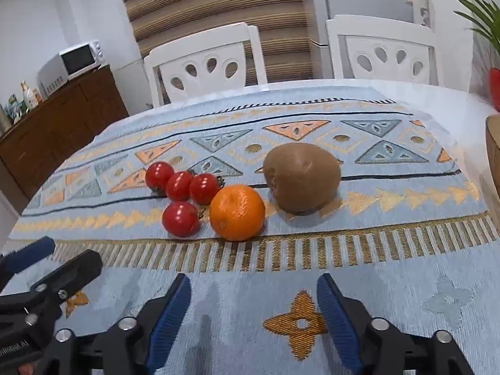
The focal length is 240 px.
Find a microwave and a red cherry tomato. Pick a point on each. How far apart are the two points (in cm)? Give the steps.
Microwave: at (81, 58), depth ≈ 102.1 cm
Red cherry tomato: at (180, 216), depth ≈ 18.1 cm
Gap in the image plane ≈ 159.1 cm
Depth gap = 102.1 - 18.1 = 84.0 cm
Straight-line distance = sqrt(gap in the image plane^2 + depth gap^2) = sqrt(159.1^2 + 84.0^2) = 179.9 cm
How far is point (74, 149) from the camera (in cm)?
111.8
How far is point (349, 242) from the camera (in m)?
0.158
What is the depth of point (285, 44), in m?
1.314
